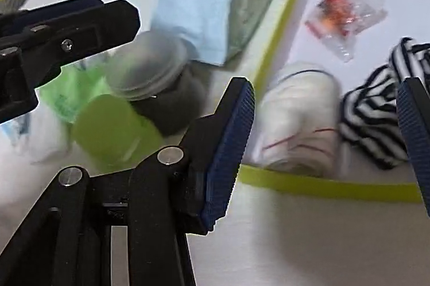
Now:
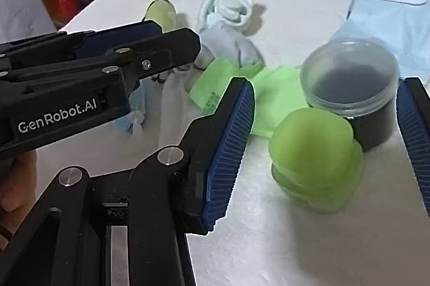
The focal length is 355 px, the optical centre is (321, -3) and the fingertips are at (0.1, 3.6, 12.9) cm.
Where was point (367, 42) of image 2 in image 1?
[162, 32]
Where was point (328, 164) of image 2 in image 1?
[120, 146]
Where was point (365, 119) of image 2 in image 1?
[146, 102]
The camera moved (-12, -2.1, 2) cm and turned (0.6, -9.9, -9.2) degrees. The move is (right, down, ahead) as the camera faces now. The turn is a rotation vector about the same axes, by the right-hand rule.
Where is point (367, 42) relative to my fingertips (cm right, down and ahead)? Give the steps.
In image 1: (162, 32)
Lens distortion: too large to triangulate
Estimated depth ~ 26.5 cm
Right of the camera = (x - centre x) * depth / focal length = (367 - 321) * 26.5 / 355 = 3.4 cm
Down from the camera = (y - centre y) * depth / focal length = (42 - (-3)) * 26.5 / 355 = 3.4 cm
Offset = (right, down, depth) - fingertips = (3.4, 3.4, 26.5) - (0.1, 3.6, 12.9) = (3.3, -0.2, 13.6) cm
Between the fingers? no
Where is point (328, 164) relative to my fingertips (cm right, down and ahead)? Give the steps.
In image 1: (120, 146)
Lens distortion: too large to triangulate
Estimated depth ~ 18.4 cm
Right of the camera ~ 0.4 cm
Down from the camera ~ 9.4 cm
Offset = (right, down, depth) - fingertips = (0.4, 9.4, 18.4) - (0.1, 3.6, 12.9) = (0.3, 5.8, 5.5) cm
Between the fingers? no
